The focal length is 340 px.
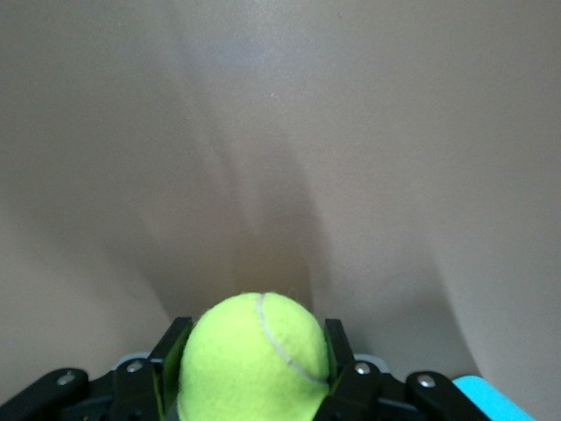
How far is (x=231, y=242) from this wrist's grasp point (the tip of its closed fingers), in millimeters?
47

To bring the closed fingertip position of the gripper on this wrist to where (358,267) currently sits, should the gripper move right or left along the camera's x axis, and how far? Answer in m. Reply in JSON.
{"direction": "right", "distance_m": 0.049}

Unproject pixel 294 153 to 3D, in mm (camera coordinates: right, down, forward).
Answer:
(6, -28, 163)

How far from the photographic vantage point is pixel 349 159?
165 millimetres

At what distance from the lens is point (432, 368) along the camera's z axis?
0.597 ft

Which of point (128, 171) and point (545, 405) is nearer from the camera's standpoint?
point (128, 171)

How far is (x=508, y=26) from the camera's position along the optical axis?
0.525ft

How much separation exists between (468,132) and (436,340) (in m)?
0.109

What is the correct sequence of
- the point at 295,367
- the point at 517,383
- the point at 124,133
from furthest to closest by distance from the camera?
1. the point at 517,383
2. the point at 124,133
3. the point at 295,367

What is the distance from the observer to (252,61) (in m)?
0.157

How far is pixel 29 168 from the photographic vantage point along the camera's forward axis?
159mm

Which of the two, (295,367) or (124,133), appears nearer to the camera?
(295,367)

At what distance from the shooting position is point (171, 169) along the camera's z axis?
0.531ft

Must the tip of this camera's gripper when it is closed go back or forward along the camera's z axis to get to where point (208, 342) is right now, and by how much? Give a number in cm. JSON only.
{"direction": "back", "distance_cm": 3.9}

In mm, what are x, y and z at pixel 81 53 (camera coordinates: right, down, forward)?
(-92, -72, 153)

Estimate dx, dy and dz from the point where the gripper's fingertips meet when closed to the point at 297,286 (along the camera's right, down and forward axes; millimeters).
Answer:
(18, -22, 9)

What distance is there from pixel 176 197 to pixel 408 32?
13.5 cm

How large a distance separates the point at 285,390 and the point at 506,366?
0.459 ft

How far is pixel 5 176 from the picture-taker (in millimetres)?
159

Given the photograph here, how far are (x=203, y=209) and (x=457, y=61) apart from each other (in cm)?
14.1

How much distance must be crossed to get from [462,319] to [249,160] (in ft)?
0.457

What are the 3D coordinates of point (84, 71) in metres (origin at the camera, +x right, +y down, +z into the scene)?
(-0.091, -0.064, 0.154)

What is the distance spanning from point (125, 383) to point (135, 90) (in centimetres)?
12.3

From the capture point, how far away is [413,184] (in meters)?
0.168

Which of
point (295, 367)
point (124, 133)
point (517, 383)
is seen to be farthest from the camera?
point (517, 383)

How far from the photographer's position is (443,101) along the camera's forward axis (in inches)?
6.42

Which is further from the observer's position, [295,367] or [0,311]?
[0,311]
